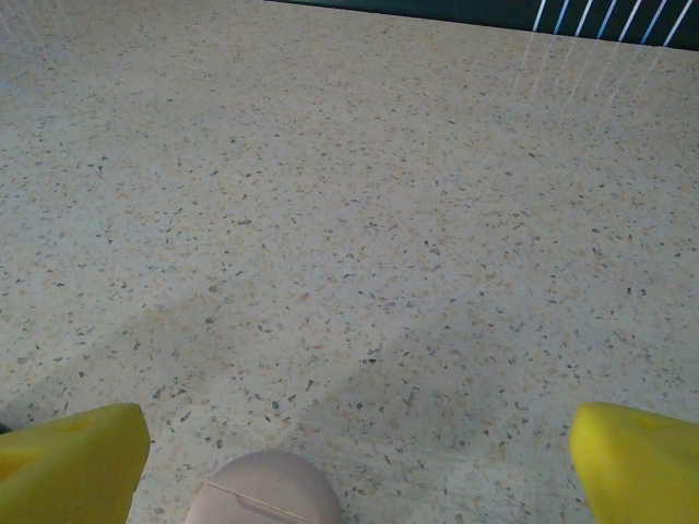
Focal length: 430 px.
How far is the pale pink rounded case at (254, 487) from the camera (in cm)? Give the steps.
Real size ≈ 4.1 cm
Edges: (201, 487), (331, 487)
Size in the image = 331 - 201 = 130 px
Depth = focal length · real size / size in the image = 430 · 4.1 / 130 = 13.6 cm
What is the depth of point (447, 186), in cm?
25.0
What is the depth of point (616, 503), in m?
0.08
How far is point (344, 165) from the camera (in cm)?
26.0
